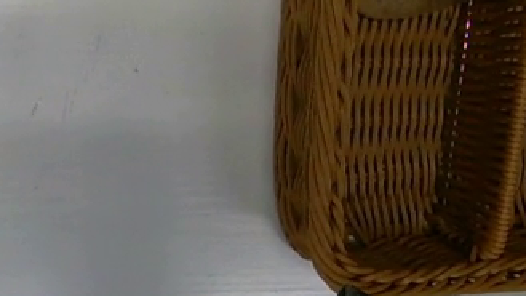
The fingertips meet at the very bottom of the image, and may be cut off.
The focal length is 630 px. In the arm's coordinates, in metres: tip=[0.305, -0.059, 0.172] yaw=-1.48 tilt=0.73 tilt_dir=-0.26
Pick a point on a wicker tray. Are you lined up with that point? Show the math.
Wicker tray: pixel (334, 74)
Going straight down, the gripper lands at: (64, 191)
Error right in the picture: about 0.103 m
Error up in the picture: about 0.055 m
Picture right, in the arm's axes = (cos(yaw), sin(yaw)) = (cos(-1.48), sin(-1.48)) = (0.091, -0.996)
Picture up, in the arm's axes = (-sin(yaw), cos(yaw)) = (0.996, 0.091)
Move = error right * picture right + error up * picture up = 0.103 * (0.091, -0.996) + 0.055 * (0.996, 0.091) = (0.064, -0.098) m
New position = tip + move = (0.305, -0.059) + (0.064, -0.098) = (0.369, -0.157) m
Length of the move = sqrt(0.064^2 + (-0.098)^2) = 0.117 m
Lined up (within 0.02 m)? 0.117 >= 0.02, so no
